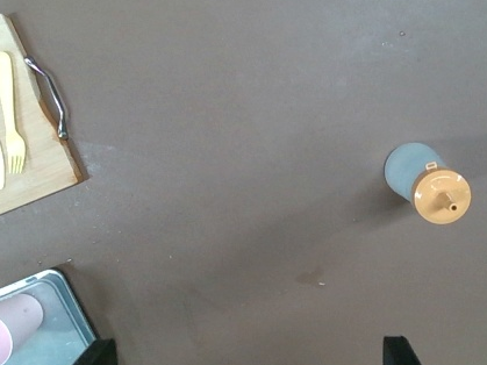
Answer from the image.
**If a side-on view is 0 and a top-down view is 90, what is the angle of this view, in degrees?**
75

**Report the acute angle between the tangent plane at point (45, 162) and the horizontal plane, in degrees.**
2

